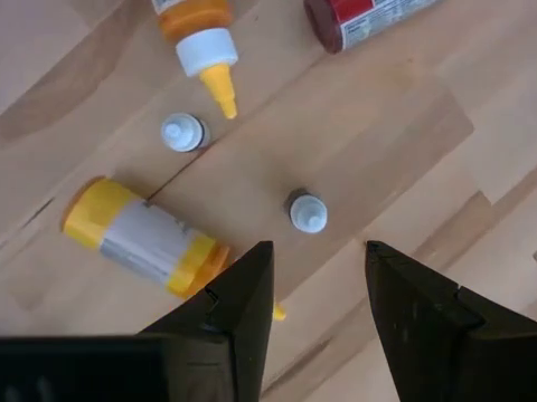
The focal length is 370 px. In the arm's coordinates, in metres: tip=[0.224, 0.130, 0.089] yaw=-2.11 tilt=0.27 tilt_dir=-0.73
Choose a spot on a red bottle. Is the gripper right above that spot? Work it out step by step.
Red bottle: pixel (347, 21)
Spot straight below the gripper: (307, 225)
Error right in the picture: about 0.018 m
Error up in the picture: about 0.095 m
Picture right, in the arm's axes = (cos(yaw), sin(yaw)) = (cos(-2.11), sin(-2.11)) = (-0.513, -0.858)
Picture up, in the arm's axes = (-sin(yaw), cos(yaw)) = (0.858, -0.513)
Move = error right * picture right + error up * picture up = 0.018 * (-0.513, -0.858) + 0.095 * (0.858, -0.513) = (0.072, -0.064) m
Target = tip + move = (0.224, 0.130) + (0.072, -0.064) = (0.296, 0.066) m
Distance to move = sqrt(0.072^2 + (-0.064)^2) = 0.096 m
Lined up (within 0.02 m)? 0.096 >= 0.02, so no
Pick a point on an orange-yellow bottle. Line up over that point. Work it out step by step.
Orange-yellow bottle: pixel (194, 20)
Spot straight below the gripper: (307, 225)
Error right in the picture: about -0.051 m
Error up in the picture: about 0.093 m
Picture right, in the arm's axes = (cos(yaw), sin(yaw)) = (cos(-2.11), sin(-2.11)) = (-0.513, -0.858)
Picture up, in the arm's axes = (-sin(yaw), cos(yaw)) = (0.858, -0.513)
Move = error right * picture right + error up * picture up = -0.051 * (-0.513, -0.858) + 0.093 * (0.858, -0.513) = (0.106, -0.004) m
Target = tip + move = (0.224, 0.130) + (0.106, -0.004) = (0.330, 0.126) m
Distance to move = sqrt(0.106^2 + (-0.004)^2) = 0.106 m
Lined up before moving (within 0.02 m)? 0.106 >= 0.02, so no
